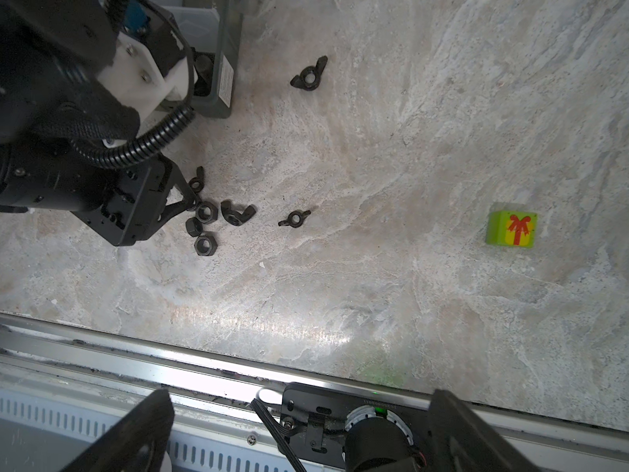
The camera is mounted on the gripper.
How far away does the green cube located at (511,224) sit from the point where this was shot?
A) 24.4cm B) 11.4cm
A)

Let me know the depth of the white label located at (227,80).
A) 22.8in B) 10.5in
B)

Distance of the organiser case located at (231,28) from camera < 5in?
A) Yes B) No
B)

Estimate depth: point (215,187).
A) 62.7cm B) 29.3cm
B)

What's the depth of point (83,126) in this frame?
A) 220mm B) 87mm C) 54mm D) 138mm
D)

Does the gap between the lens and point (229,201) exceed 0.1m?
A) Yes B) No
A)

